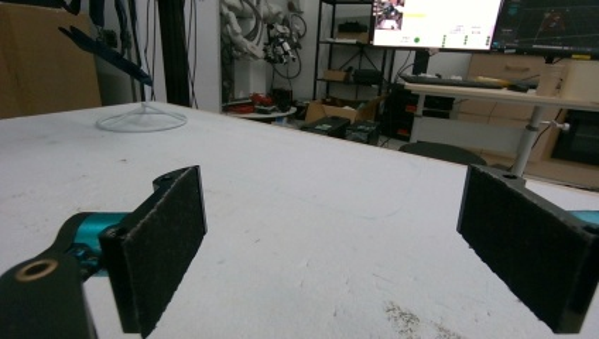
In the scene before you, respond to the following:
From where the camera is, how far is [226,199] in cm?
28.0

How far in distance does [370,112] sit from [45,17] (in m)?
2.28

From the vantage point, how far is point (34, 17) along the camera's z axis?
4.911 ft

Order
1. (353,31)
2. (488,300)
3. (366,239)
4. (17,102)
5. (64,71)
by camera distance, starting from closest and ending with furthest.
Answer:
(488,300) → (366,239) → (17,102) → (64,71) → (353,31)

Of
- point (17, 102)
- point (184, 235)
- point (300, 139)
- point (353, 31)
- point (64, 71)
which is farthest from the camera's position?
point (353, 31)

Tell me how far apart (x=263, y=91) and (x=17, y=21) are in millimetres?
2120

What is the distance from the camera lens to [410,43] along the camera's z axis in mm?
1592

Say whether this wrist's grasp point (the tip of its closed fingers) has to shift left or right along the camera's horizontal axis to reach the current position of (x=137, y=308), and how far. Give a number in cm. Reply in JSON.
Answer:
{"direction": "left", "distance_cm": 4.0}

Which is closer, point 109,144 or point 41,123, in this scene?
point 109,144

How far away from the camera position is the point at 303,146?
439 mm

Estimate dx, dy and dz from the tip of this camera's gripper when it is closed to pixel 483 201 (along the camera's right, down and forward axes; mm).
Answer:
(45, 3, -24)

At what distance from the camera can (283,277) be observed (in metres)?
0.19

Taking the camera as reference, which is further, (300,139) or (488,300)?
(300,139)

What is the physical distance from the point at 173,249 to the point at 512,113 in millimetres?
2469

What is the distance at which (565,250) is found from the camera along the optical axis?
0.06 m

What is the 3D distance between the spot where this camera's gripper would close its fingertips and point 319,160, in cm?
27.8

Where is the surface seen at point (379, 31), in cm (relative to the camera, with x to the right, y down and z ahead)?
(41.8, -72.3, 161.5)

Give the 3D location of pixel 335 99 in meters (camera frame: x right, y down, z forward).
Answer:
(0.346, -0.675, 2.999)

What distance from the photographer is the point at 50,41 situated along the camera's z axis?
1566 mm

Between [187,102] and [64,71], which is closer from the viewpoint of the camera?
[187,102]

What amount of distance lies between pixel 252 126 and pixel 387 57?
282.5 cm

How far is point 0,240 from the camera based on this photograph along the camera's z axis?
8.15 inches

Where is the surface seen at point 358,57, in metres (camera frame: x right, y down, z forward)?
(0.607, -1.167, 3.208)

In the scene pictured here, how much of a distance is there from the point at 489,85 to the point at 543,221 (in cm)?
161.1

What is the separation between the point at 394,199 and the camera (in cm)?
29.8

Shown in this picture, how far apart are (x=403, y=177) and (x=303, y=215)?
153mm

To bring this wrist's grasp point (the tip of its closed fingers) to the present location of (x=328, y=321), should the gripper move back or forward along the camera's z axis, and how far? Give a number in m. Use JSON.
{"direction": "forward", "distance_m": 0.050}
